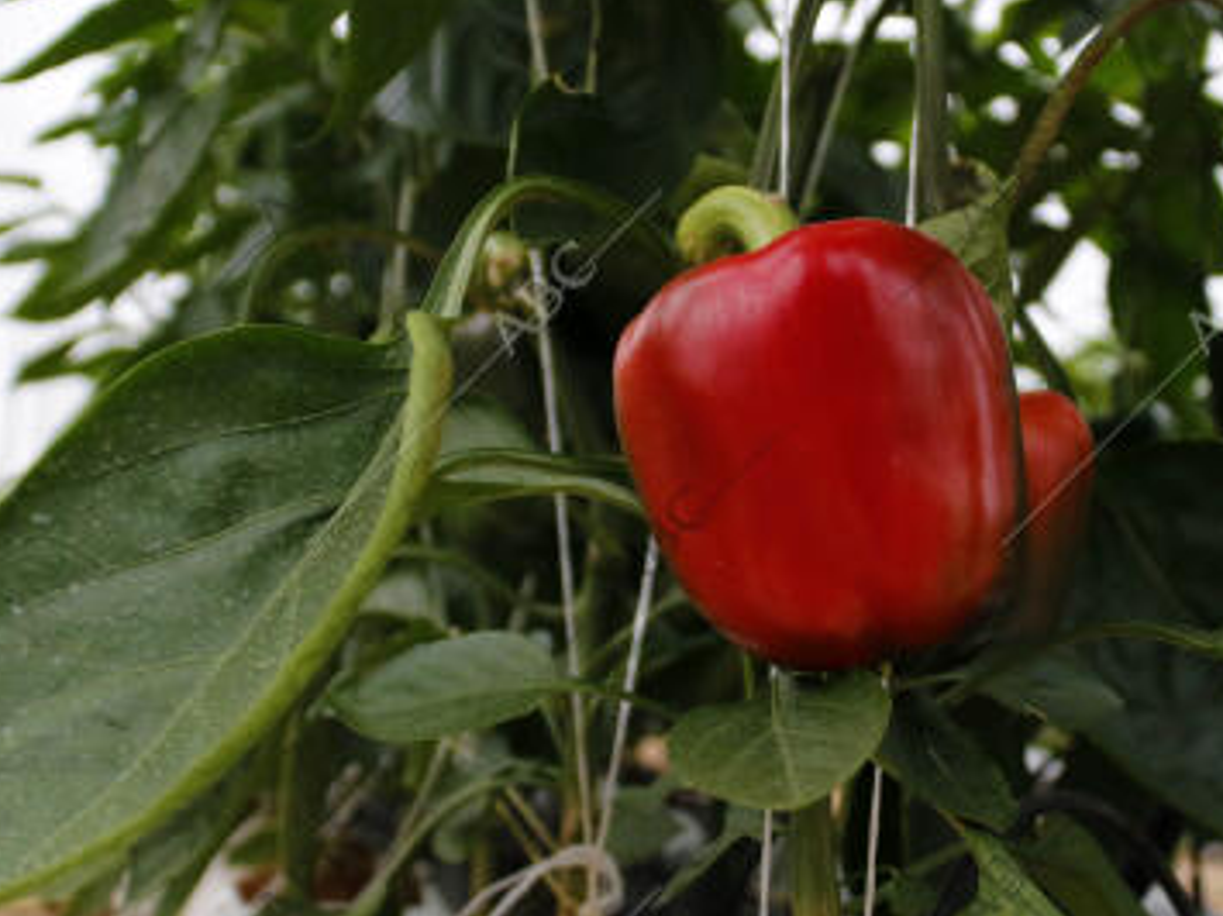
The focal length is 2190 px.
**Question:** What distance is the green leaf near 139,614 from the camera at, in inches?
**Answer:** The green leaf near 139,614 sits about 14.9in away.

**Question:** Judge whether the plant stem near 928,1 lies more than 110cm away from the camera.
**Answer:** no

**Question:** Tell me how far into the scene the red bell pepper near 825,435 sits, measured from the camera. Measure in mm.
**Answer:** It's roughly 439mm from the lens.

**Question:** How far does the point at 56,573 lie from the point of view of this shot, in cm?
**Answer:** It's about 38.1cm away.

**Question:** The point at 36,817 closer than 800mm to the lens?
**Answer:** yes

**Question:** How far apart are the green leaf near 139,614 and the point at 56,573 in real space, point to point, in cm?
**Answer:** Looks like 1.6cm.

